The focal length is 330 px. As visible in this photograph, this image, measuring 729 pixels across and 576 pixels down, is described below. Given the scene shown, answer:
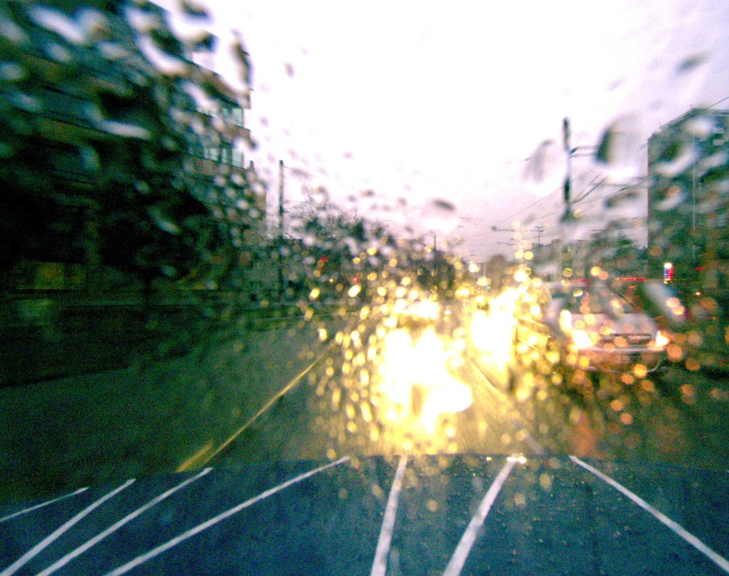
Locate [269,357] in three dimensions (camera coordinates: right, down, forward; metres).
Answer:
(-2.24, 1.69, 8.34)

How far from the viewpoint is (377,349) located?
9180 millimetres

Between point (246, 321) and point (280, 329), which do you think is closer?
point (280, 329)

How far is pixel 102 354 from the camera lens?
8.96 meters

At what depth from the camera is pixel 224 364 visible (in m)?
7.78

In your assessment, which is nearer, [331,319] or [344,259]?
[331,319]

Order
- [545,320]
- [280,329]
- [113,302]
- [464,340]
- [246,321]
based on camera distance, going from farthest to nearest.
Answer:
[113,302], [246,321], [280,329], [464,340], [545,320]

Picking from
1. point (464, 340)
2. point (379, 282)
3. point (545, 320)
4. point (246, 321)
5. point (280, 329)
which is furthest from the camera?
point (379, 282)

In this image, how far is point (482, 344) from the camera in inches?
363

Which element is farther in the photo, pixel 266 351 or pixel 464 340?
pixel 464 340

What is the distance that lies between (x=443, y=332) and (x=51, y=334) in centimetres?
1328

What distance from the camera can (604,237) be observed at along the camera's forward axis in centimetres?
910

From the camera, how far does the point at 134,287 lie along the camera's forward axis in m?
25.1

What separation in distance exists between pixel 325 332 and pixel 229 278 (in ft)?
64.1

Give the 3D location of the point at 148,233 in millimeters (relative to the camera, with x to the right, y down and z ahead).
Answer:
(-10203, -2612, 17346)

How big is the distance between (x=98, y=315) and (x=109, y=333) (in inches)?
306

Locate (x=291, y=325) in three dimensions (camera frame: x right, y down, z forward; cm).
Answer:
(-305, 162, 1481)

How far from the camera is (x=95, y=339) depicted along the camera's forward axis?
36.9 feet

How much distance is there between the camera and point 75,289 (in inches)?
920

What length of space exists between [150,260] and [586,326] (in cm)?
1906

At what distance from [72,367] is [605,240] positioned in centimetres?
1345

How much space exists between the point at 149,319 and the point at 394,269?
5059cm

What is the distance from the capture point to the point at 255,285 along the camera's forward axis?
53.0 meters
